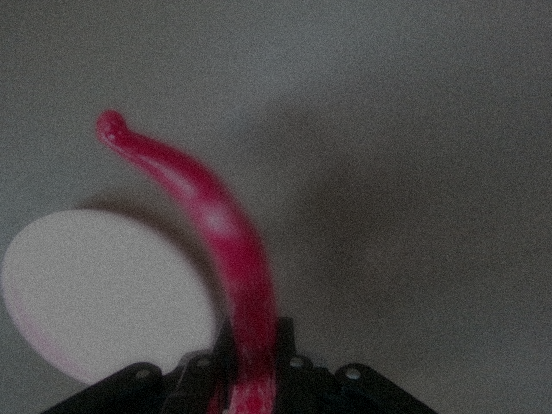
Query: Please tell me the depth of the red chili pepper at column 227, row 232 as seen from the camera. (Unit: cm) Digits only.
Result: 12.3
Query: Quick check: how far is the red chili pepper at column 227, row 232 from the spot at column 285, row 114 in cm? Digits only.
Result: 14.9
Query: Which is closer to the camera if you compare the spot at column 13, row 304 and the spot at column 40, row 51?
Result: spot at column 40, row 51
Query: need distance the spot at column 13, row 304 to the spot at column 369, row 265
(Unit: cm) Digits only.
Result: 33.5
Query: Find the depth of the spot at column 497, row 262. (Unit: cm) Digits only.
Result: 26.5
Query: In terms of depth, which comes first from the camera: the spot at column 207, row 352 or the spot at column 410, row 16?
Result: spot at column 207, row 352
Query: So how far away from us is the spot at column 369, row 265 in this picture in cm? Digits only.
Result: 28.1
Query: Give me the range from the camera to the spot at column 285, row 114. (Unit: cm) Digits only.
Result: 24.7
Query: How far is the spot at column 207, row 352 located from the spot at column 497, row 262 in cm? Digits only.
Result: 24.4
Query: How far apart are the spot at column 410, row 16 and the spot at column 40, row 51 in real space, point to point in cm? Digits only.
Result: 27.1
